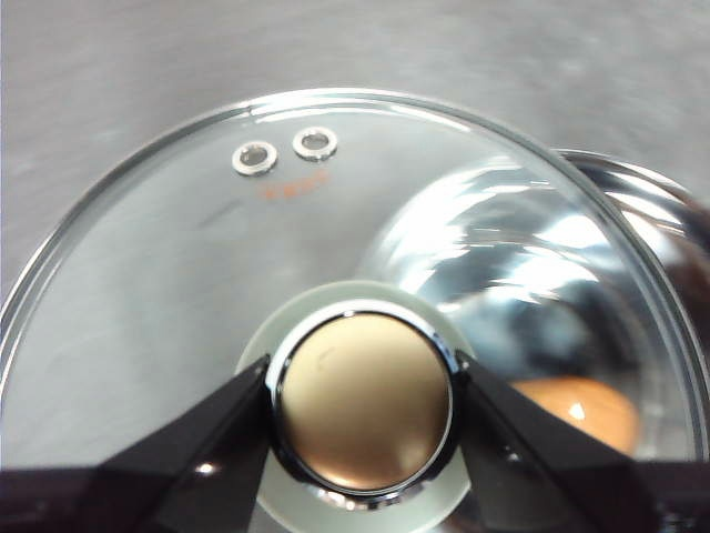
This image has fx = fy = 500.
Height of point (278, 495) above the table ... 259 mm.
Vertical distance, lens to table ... 383 mm.
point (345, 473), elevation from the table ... 275 mm.
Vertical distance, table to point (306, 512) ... 261 mm.
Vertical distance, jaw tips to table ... 249 mm.
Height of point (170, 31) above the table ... 0 mm.
